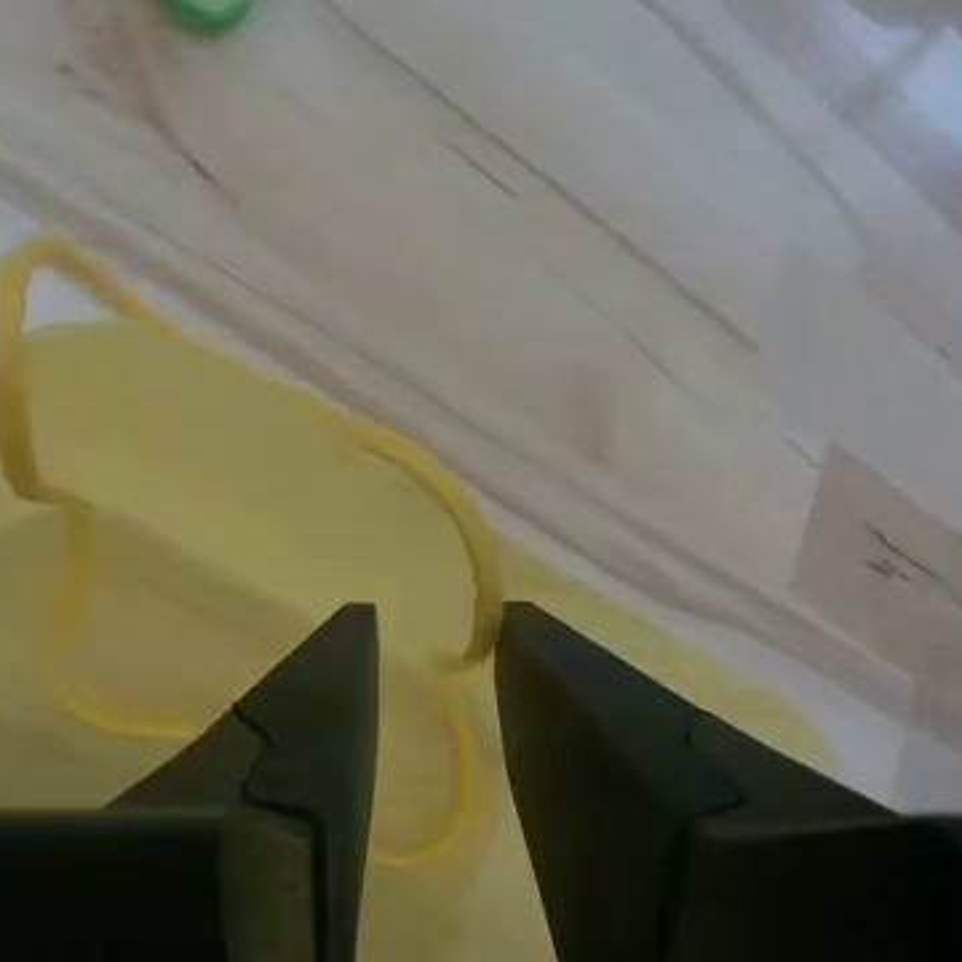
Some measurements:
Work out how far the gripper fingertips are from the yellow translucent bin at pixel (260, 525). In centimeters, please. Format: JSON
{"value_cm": 5.9}
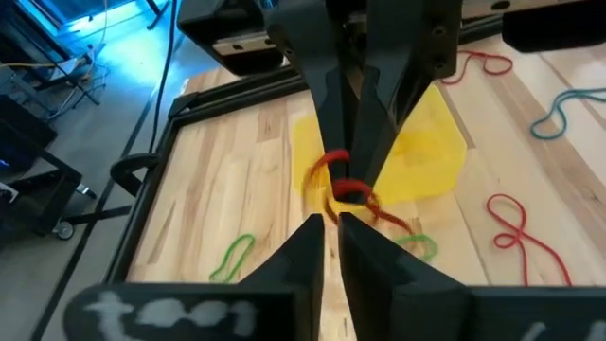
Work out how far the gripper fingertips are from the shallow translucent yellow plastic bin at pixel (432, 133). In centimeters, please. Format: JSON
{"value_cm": 33.6}
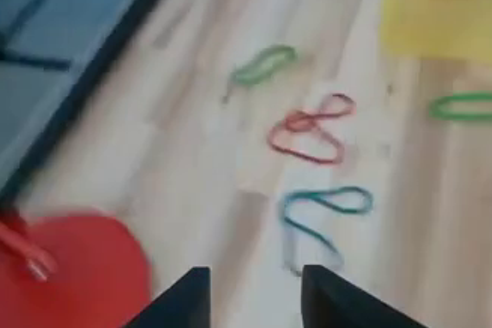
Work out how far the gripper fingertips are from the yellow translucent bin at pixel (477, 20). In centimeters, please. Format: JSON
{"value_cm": 43.7}
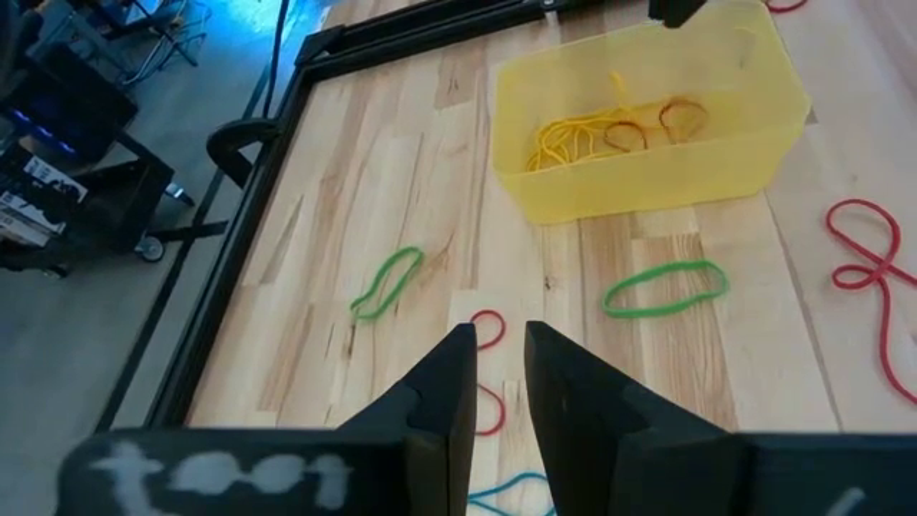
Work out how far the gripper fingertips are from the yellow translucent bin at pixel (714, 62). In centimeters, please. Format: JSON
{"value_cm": 34.2}
